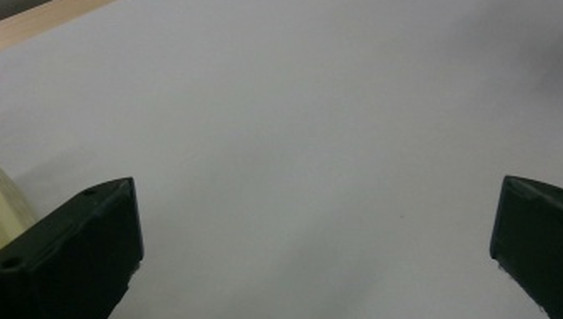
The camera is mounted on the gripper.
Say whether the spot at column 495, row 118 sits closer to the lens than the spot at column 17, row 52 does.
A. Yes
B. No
A
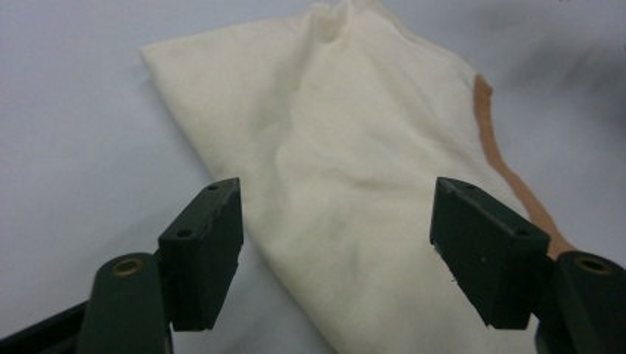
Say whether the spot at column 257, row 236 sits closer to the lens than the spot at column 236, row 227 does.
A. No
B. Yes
A
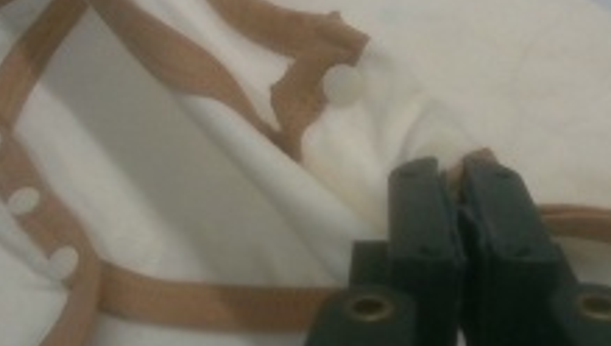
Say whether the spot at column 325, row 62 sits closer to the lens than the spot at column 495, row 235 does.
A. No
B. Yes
A
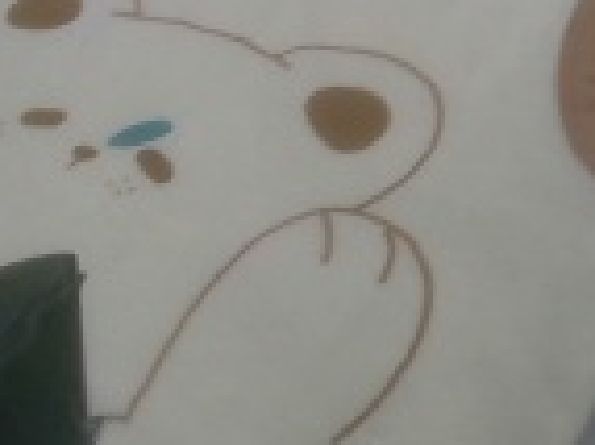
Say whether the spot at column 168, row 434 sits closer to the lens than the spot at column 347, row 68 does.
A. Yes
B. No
A
